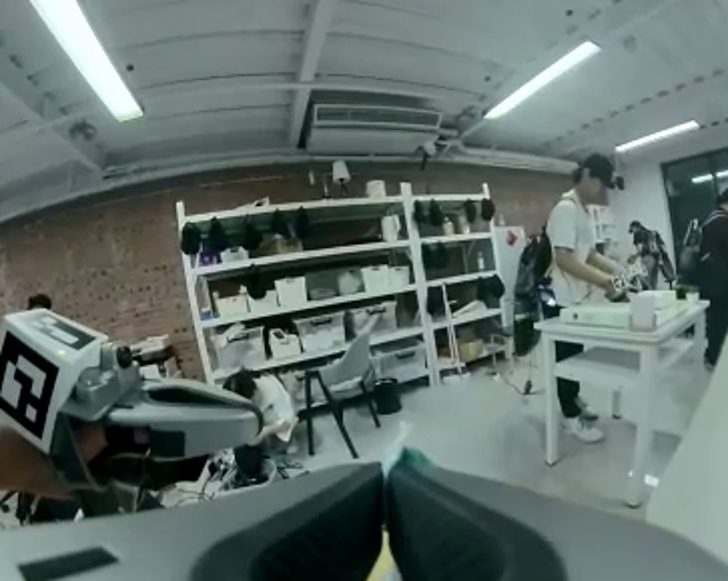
The depth of the spot at pixel [440, 341] is 307 cm.
Seen from the camera, the spot at pixel [221, 121] lies at a depth of 267 cm.
Straight-line distance, the spot at pixel [287, 195] to the spot at pixel [452, 313]: 215 cm.
Between the spot at pixel [261, 81] and the spot at pixel [452, 313], the greater distance from the camera belongs to the spot at pixel [452, 313].
The 3D distance between the spot at pixel [321, 189] and the spot at pixel [261, 81] comes to 119 cm.
